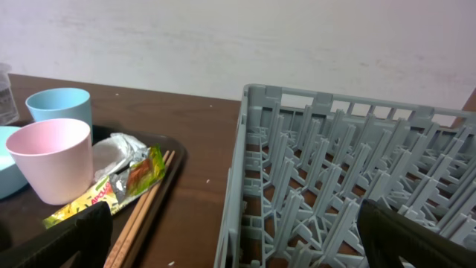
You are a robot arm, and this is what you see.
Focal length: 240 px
In this image, the pinkish-white cup located at [60, 184] sits on the gripper's left.
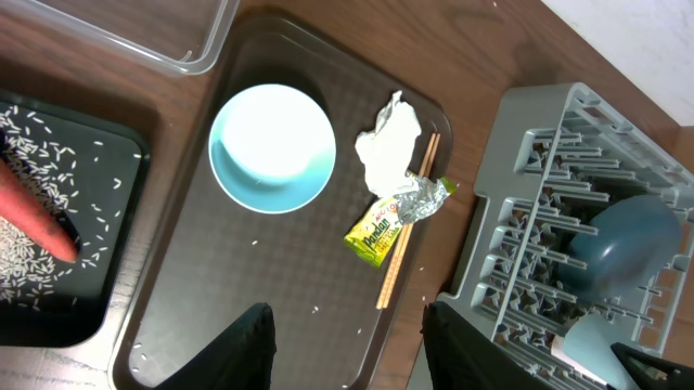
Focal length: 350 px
In this image, the yellow-green snack wrapper located at [370, 238] sits on the gripper's right.
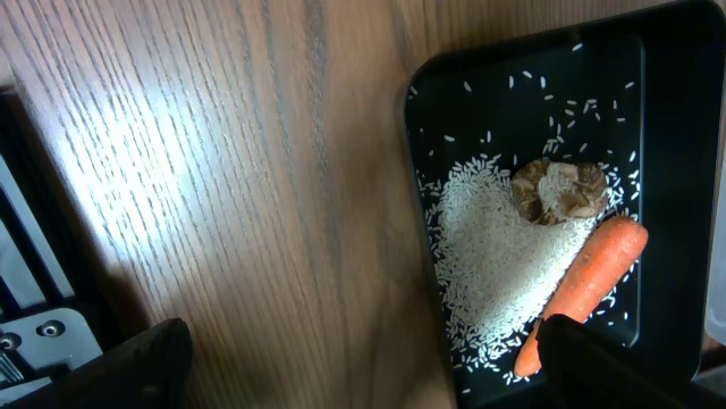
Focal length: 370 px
In this image, the carrot located at [614, 248] sits on the gripper's right.
